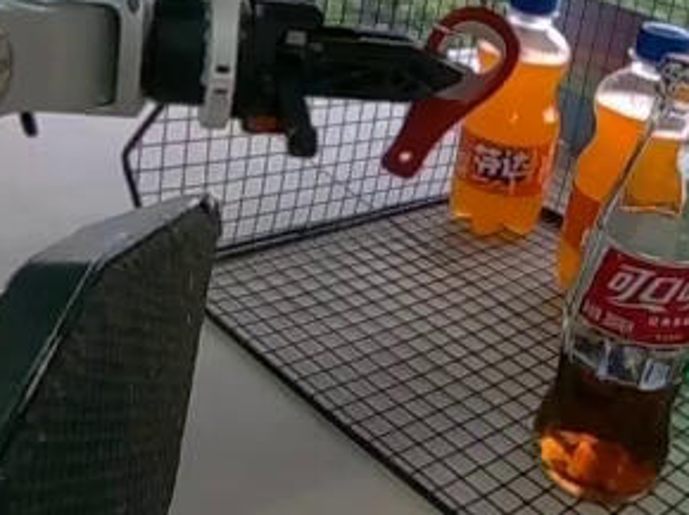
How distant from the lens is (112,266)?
0.080 metres

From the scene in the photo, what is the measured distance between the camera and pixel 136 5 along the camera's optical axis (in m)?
0.379

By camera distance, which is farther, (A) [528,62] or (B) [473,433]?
(A) [528,62]

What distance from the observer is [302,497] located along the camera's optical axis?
369 mm

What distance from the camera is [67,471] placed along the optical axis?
0.071 metres

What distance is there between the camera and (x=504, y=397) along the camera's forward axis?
0.435m

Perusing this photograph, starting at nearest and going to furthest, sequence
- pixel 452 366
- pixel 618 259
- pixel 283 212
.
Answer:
pixel 618 259, pixel 452 366, pixel 283 212

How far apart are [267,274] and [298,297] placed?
0.026 m

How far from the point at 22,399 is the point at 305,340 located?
1.276ft

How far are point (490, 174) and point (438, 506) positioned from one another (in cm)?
24.0

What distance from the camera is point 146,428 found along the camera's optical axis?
8.5 cm

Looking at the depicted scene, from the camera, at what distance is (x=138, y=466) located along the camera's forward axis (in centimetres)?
8.3

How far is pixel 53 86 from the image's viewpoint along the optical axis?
1.248 feet

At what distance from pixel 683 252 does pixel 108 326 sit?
295 millimetres

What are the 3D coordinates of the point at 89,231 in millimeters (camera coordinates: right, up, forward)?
(-23, 3, 90)

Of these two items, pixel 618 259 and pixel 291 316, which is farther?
pixel 291 316

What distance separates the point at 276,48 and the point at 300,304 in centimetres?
14.1

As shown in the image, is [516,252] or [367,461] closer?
[367,461]

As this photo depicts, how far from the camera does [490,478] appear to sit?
0.387m

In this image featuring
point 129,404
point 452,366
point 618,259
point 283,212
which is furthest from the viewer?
point 283,212

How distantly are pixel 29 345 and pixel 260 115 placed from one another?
1.155ft

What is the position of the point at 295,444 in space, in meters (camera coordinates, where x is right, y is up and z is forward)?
(-0.018, -0.074, 0.395)

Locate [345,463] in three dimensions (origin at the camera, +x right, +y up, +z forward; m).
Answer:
(0.002, -0.081, 0.388)
